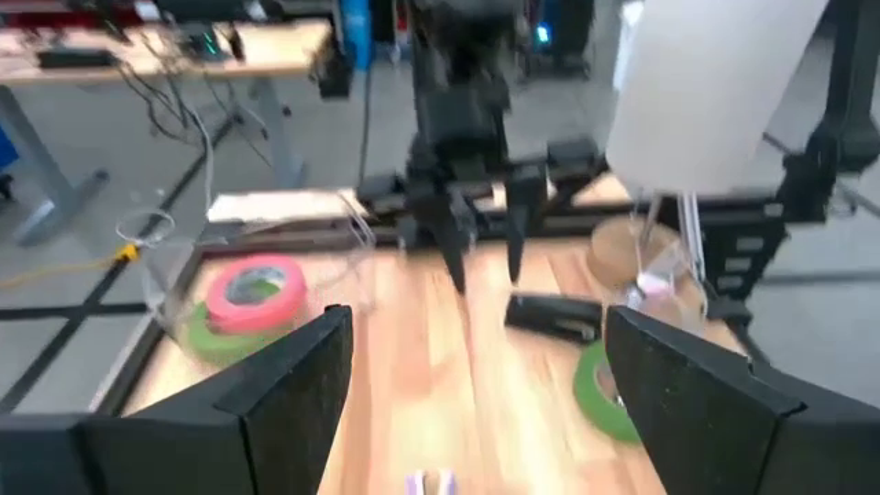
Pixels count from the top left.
Input: Operator question: how far should I jog the arm left/right and up/down to center on the green tape roll at pixel [607, 414]? Use meters. Answer in a sentence.
Output: The gripper is lined up with the green tape roll at pixel [607, 414] once it moves 0.155 m to the right and 0.254 m down.
Input: How much farther forward along the gripper's axis is the green tape roll at pixel [607, 414] than the fingertips? Use meters. Answer in a sentence.
Output: To be level with the green tape roll at pixel [607, 414], the gripper must still advance 0.271 m.
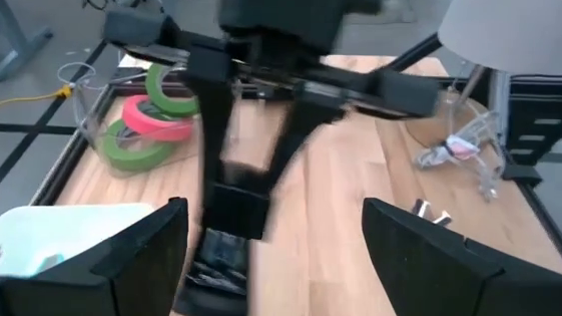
Input: How much farther forward along the gripper's axis is the red tape roll at pixel [164, 130] than the fingertips? Use meters. Answer in a sentence.
Output: To be level with the red tape roll at pixel [164, 130], the gripper must still advance 0.414 m.
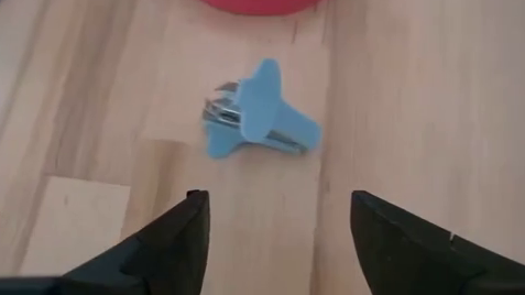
Input: How much farther forward along the gripper's axis is the teal staple remover at pixel [249, 117] than the fingertips? Use meters. Answer in a sentence.
Output: To be level with the teal staple remover at pixel [249, 117], the gripper must still advance 0.041 m.
